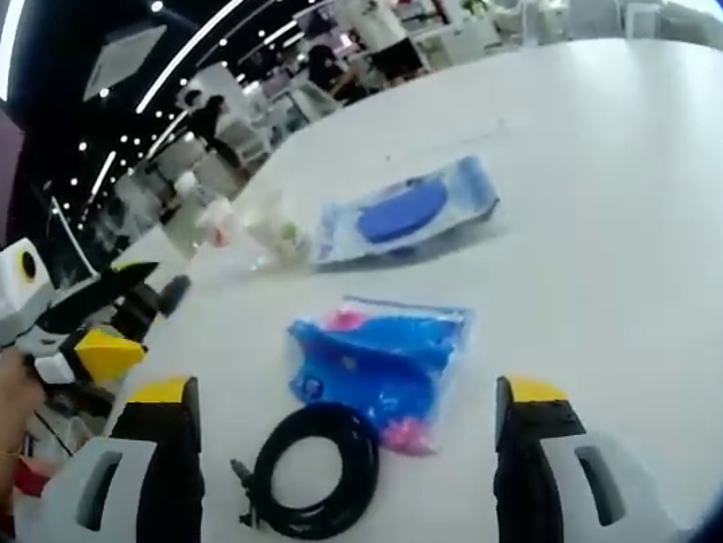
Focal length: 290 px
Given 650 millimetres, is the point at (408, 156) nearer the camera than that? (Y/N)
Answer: Y
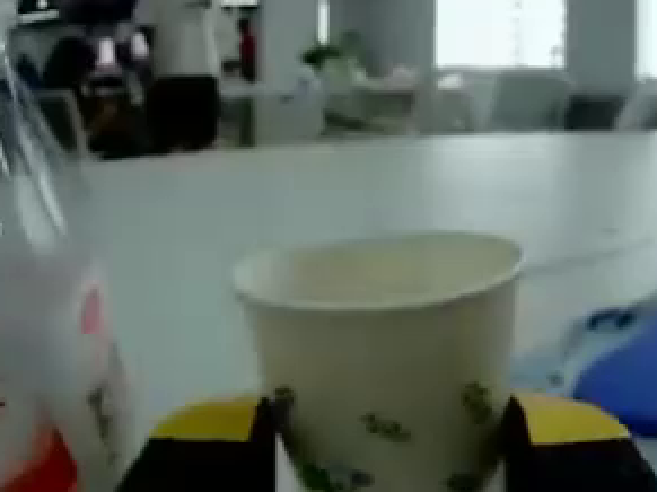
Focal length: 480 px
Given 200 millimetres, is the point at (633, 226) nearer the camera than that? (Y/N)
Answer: N
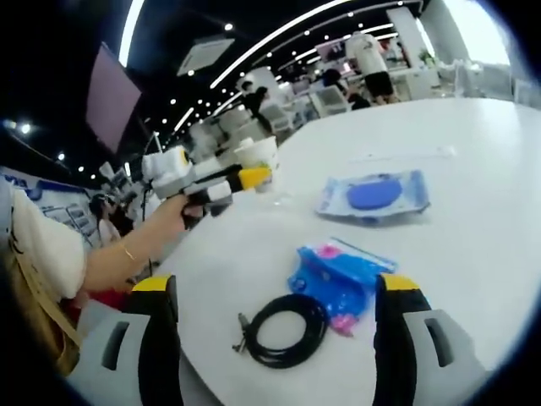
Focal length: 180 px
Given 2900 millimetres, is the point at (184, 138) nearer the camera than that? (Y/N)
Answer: N
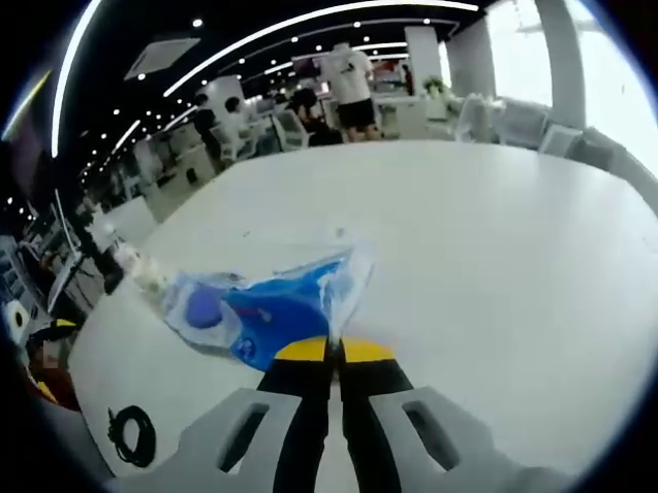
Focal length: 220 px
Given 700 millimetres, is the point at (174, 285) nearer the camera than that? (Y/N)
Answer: Y
